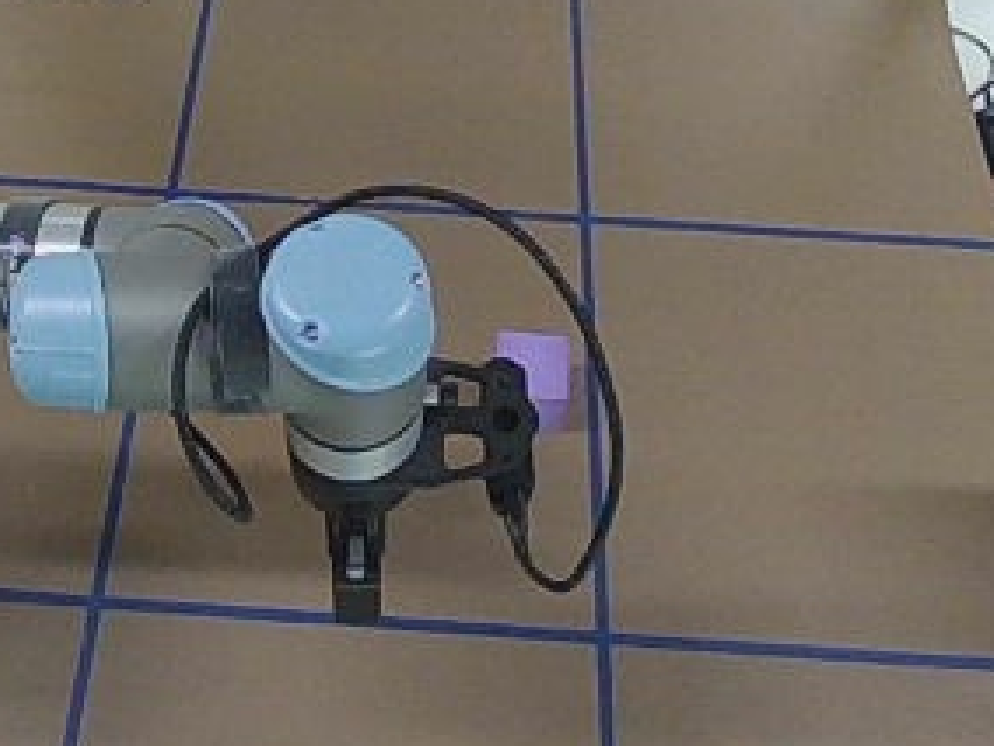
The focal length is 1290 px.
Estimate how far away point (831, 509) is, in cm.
106.8
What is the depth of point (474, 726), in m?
0.96
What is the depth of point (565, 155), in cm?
127.9
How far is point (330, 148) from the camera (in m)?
1.28
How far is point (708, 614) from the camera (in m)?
1.01
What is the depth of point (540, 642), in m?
1.00
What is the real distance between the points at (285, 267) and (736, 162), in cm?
82.1
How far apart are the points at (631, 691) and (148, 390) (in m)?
0.57
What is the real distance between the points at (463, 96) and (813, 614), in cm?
59.1
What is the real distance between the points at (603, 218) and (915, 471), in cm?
34.9
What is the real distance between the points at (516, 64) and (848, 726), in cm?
69.4
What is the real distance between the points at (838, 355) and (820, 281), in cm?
7.8
